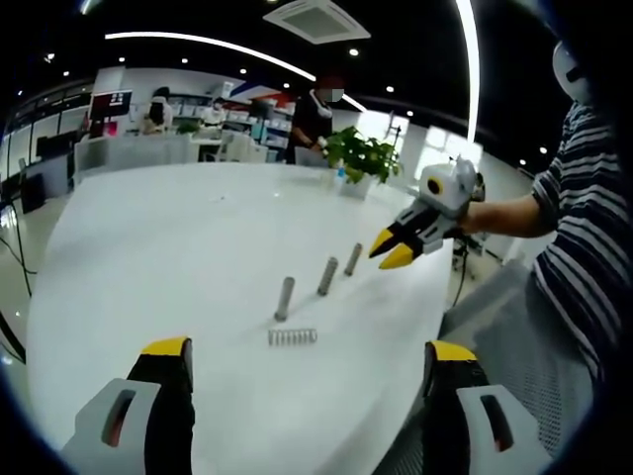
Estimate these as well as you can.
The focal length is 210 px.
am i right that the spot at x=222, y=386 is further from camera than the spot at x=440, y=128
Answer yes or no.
No
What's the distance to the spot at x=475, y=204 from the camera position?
About 0.27m
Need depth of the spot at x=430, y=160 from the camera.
About 3.95m
